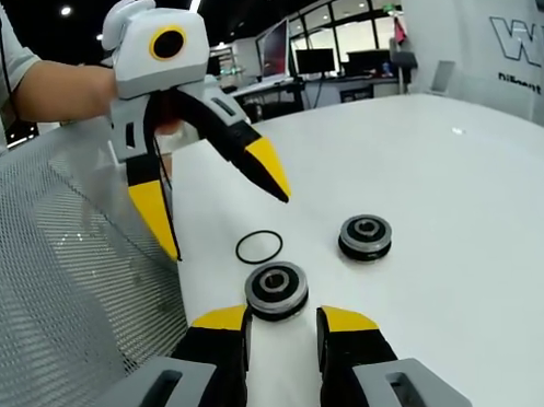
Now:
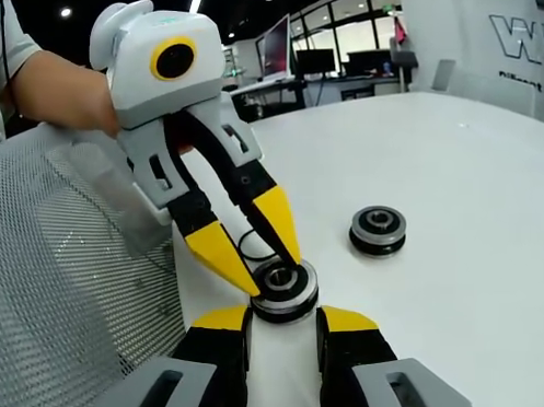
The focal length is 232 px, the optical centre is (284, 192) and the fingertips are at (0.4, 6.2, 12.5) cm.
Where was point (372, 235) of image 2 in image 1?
[359, 243]
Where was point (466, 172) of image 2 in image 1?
[458, 178]
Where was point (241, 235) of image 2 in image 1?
[238, 240]
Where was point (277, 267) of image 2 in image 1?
[271, 270]
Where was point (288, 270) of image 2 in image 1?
[281, 274]
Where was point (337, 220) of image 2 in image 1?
[328, 226]
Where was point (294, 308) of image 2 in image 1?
[286, 308]
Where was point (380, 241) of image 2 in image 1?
[366, 248]
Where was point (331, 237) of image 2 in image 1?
[321, 244]
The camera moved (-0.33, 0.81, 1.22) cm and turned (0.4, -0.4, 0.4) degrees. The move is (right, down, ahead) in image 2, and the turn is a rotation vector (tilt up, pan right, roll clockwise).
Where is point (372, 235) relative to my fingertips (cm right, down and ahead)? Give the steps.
Match in image 1: (359, 243)
Lens distortion: too large to triangulate
Depth by eye ≈ 14.7 cm
Right of the camera ≈ 6.0 cm
Down from the camera ≈ 2.9 cm
From the fingertips = (right, down, depth) − fingertips = (6.0, 2.9, 14.7) − (0.4, 6.2, 12.5) = (5.6, -3.3, 2.2) cm
Would the fingertips close on that exact spot? no
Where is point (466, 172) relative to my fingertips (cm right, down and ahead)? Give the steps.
Match in image 1: (458, 178)
Lens distortion: too large to triangulate
Depth by eye ≈ 23.1 cm
Right of the camera ≈ 23.6 cm
Down from the camera ≈ -2.6 cm
From the fingertips = (right, down, depth) − fingertips = (23.6, -2.6, 23.1) − (0.4, 6.2, 12.5) = (23.2, -8.8, 10.6) cm
Would the fingertips close on that exact spot? no
